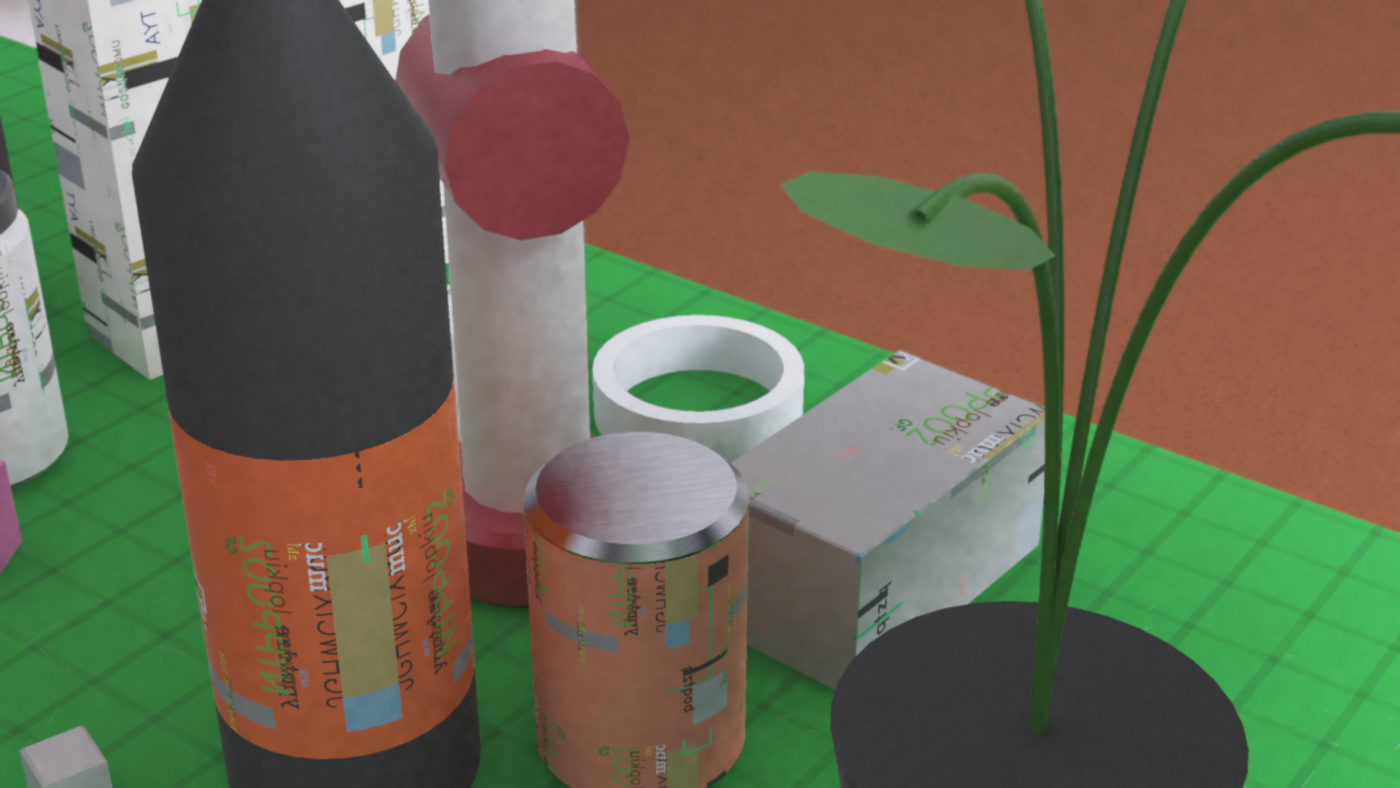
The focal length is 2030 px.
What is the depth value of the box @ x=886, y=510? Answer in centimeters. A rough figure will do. 73
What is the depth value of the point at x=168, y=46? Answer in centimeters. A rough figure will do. 87
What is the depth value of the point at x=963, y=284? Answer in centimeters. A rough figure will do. 239
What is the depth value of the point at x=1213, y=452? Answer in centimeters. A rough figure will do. 208
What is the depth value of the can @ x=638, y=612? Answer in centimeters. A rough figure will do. 65
